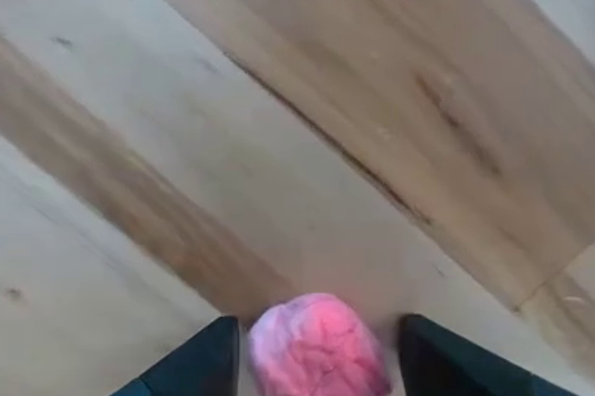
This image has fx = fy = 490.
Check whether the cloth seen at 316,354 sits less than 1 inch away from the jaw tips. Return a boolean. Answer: true
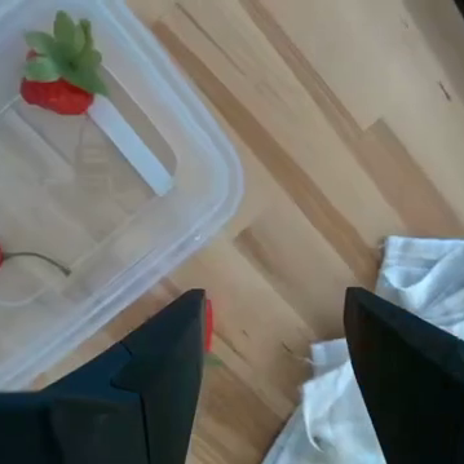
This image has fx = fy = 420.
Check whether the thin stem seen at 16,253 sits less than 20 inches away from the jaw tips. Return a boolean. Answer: true
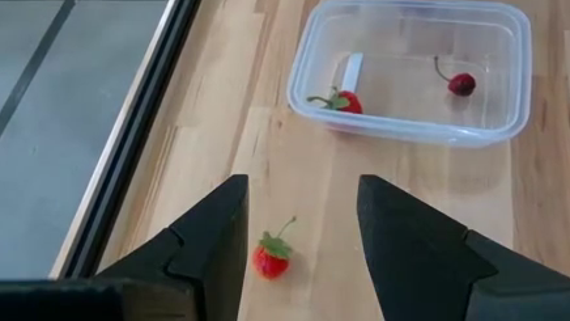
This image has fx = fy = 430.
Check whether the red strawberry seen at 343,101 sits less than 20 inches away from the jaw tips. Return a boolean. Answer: true
